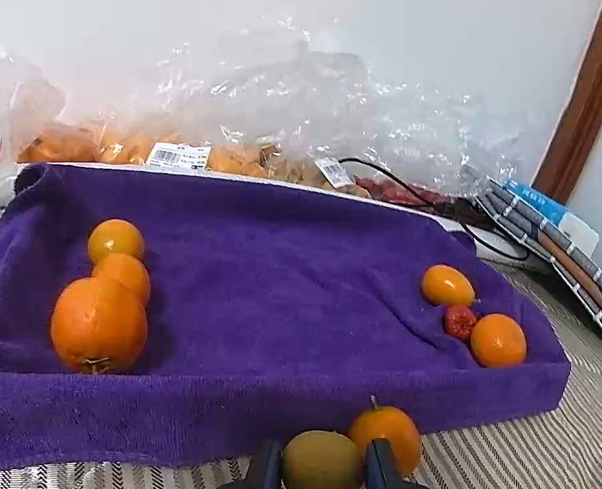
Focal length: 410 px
Point 528,478 has a depth from the camera of 0.169 meters.
Point 522,450 lies at a distance from point 543,280 of about 0.349 meters.
The distance from the camera to point 368,325 comes out to 0.246 meters.
Measured from the camera, the closer of point 280,30 and point 500,383 is point 500,383.
The camera depth at point 543,280 is 0.471 meters.
The segment joining point 280,30 and point 368,325 has a length of 0.363 meters.
